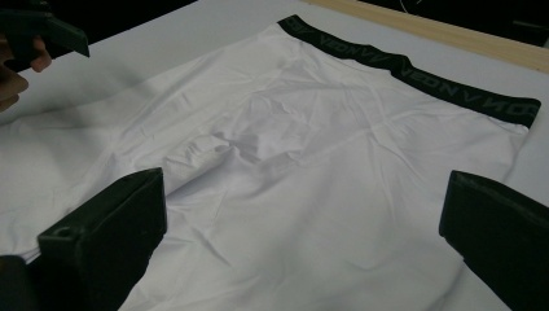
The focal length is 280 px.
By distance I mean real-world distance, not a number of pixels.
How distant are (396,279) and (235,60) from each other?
31.8cm

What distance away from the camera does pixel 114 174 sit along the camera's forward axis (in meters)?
0.264

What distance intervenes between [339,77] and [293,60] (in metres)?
0.071

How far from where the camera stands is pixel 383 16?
1.524 feet

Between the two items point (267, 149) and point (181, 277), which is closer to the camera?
point (181, 277)

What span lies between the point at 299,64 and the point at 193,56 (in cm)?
15.9

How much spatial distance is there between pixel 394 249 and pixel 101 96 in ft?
1.240

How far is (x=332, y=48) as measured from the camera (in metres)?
0.364

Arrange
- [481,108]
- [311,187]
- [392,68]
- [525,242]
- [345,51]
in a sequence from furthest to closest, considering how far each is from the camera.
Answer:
1. [345,51]
2. [392,68]
3. [481,108]
4. [311,187]
5. [525,242]

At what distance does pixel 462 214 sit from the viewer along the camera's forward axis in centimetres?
7.8

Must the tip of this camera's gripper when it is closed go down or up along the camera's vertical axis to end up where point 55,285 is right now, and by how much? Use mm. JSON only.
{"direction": "down", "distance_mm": 19}

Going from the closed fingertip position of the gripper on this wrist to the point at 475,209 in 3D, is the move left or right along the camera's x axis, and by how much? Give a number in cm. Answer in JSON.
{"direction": "right", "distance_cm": 4.4}

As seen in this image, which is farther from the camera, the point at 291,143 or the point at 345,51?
the point at 345,51

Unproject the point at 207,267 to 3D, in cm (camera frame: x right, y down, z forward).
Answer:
(-4.6, 7.9, 19.7)

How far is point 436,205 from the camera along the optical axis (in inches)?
8.15

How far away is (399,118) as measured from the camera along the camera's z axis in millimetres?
270

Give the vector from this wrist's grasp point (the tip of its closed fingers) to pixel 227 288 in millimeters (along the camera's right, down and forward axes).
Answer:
(-40, 81, 73)

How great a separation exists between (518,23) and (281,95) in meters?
1.631

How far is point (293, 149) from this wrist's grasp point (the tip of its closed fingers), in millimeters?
150

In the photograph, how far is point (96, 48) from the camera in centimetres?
46.2

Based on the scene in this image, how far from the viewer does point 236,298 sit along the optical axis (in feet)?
0.592

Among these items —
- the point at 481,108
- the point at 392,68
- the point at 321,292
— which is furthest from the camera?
the point at 392,68

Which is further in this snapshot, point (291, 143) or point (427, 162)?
point (291, 143)

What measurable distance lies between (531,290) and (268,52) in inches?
14.51

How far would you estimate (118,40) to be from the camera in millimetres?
473

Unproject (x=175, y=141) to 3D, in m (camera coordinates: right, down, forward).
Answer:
(-0.098, -0.013, 0.280)

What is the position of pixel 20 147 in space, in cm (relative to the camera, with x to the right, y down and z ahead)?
(-28.6, -0.9, 31.4)
